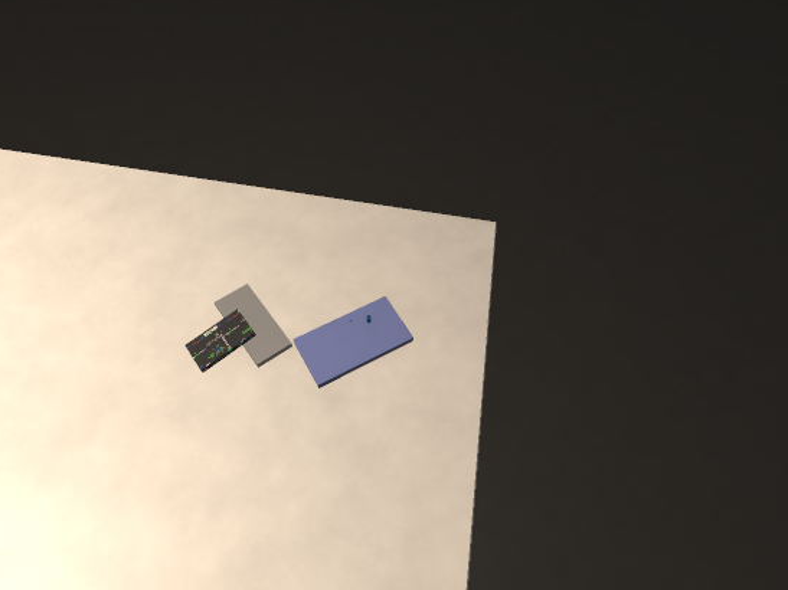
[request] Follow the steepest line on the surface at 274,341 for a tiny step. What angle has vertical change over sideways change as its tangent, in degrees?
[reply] 1
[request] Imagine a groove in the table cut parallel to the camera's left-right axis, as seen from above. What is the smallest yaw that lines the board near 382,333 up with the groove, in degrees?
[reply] 31
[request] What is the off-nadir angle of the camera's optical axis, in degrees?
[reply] 32
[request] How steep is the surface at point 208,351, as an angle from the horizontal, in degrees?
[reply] 9
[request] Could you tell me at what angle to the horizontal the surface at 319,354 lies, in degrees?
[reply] 0
